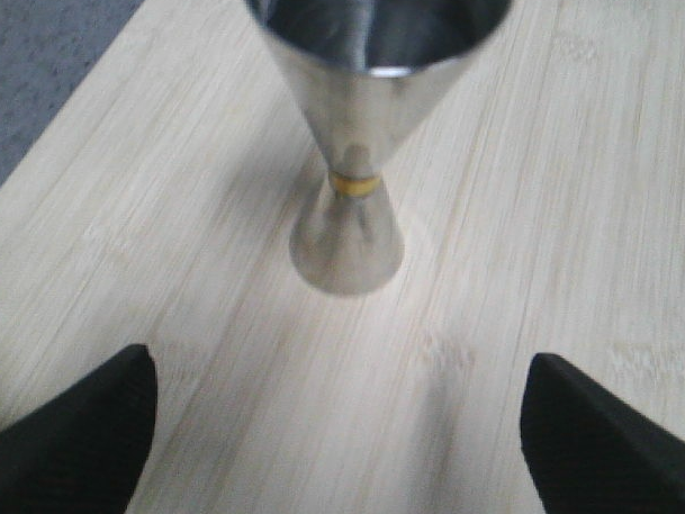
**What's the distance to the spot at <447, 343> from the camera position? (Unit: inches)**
7.3 inches.

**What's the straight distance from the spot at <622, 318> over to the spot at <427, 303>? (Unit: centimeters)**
6.7 centimeters.

